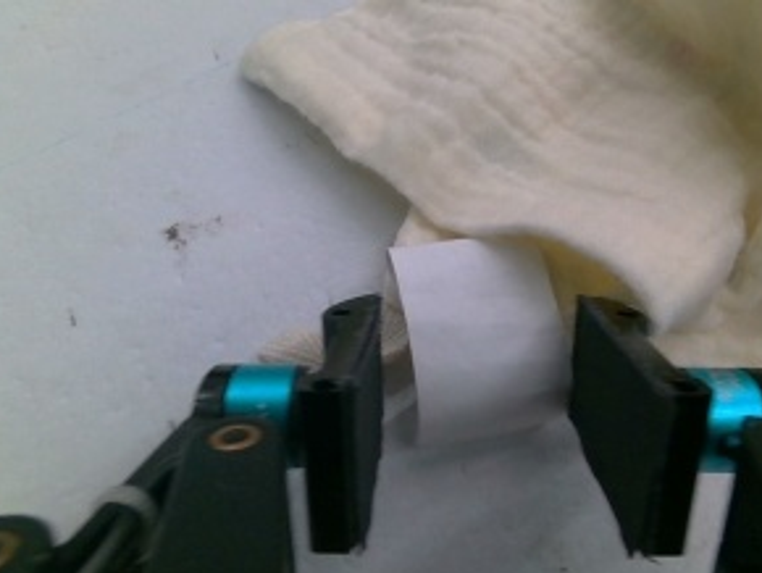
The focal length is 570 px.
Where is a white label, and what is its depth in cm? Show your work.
Position in the image: (476, 350)
Opposite edges: (410, 348), (564, 326)
Size in the image = √((564 - 410)² + (348 - 326)²) = 156 px
Real size ≈ 2.6 cm
Distance = focal length · real size / size in the image = 570 · 2.6 / 156 = 9.5 cm
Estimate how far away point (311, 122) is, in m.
0.15
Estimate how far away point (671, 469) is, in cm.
6.8
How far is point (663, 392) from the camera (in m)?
0.07
